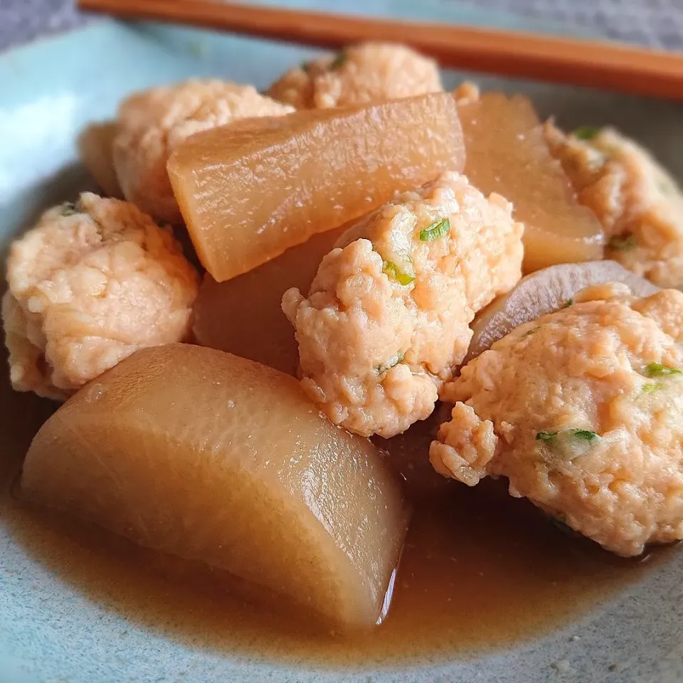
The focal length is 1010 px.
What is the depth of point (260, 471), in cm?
14.0
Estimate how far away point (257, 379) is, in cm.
15.0
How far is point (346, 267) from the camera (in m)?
0.142
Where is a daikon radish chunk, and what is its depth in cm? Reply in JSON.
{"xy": [225, 478], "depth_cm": 14.1}
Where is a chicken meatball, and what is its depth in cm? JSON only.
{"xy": [402, 303], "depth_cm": 14.5}
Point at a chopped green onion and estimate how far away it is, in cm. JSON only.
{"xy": [569, 432], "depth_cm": 14.2}
